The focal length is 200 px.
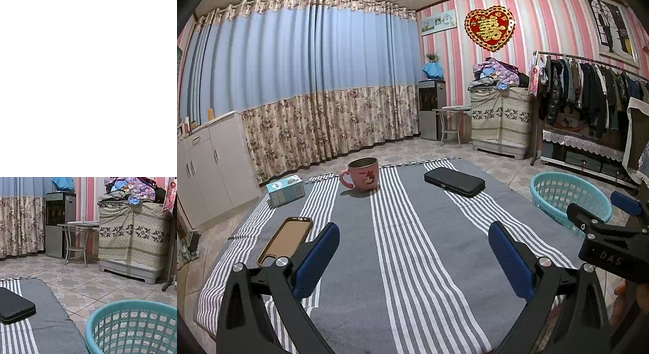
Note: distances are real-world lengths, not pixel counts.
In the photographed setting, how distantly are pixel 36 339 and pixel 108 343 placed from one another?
173 millimetres

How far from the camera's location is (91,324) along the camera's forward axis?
1.047 ft

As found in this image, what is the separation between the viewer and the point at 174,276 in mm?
2146

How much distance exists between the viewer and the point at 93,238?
2.763m

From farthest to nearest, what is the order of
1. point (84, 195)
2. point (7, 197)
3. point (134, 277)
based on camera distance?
point (84, 195) > point (7, 197) > point (134, 277)

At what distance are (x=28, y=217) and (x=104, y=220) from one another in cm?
130.6

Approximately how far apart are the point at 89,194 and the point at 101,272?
126.7 centimetres

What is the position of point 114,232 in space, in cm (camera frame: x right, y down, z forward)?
(29.9, -38.2, 221.6)

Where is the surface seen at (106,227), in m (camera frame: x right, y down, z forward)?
(0.216, -0.448, 2.280)

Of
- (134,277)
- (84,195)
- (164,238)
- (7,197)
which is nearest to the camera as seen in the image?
(164,238)

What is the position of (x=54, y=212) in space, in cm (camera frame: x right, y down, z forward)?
(-50.8, -81.9, 295.8)

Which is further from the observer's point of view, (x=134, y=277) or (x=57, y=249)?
(x=57, y=249)

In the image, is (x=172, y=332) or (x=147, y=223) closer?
(x=172, y=332)

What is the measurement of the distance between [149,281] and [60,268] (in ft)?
3.558

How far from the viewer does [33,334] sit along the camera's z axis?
31.2 cm

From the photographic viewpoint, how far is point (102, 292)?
1.771 meters

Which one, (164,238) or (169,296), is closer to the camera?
(169,296)

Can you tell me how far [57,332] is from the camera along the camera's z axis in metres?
0.326

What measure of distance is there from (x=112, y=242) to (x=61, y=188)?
126.6 cm

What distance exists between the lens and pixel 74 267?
2.526 meters

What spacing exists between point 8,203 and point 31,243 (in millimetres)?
757

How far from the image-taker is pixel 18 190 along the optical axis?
8.855ft

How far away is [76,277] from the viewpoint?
2.144 metres
